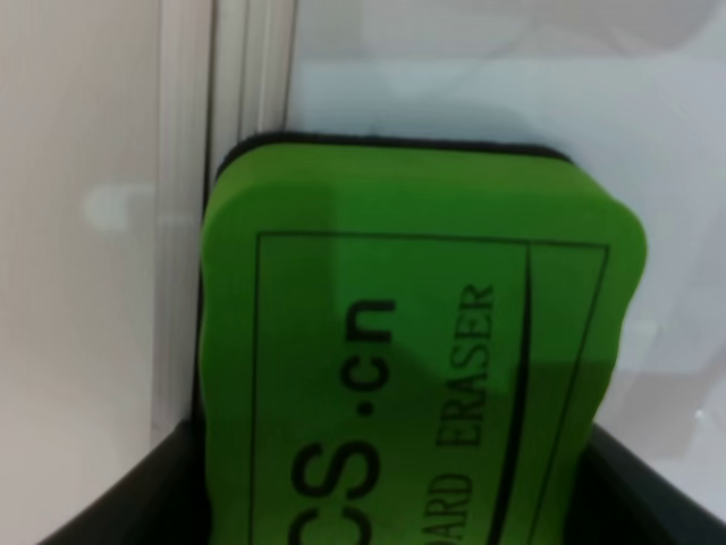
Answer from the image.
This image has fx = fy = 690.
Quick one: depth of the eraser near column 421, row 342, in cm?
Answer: 9.0cm
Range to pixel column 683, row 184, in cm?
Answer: 11.0cm
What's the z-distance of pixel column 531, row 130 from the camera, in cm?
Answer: 10.2cm
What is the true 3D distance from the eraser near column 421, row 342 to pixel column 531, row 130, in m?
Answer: 0.036m
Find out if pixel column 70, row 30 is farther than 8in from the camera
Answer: No
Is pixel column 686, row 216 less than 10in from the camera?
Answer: Yes
